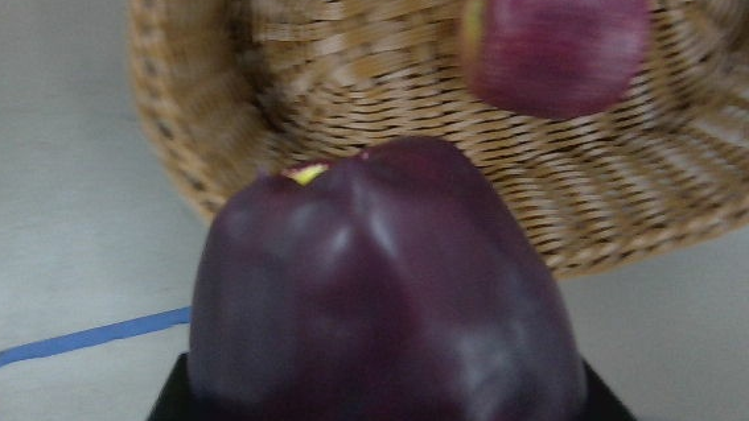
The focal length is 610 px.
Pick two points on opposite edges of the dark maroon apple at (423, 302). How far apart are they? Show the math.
True span ≈ 7.7 cm
Edge pixels: (193, 302), (562, 302)
Apparent span = 562 − 193 = 369 px
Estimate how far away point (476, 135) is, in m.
0.32
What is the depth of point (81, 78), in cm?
31.2
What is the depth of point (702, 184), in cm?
29.6
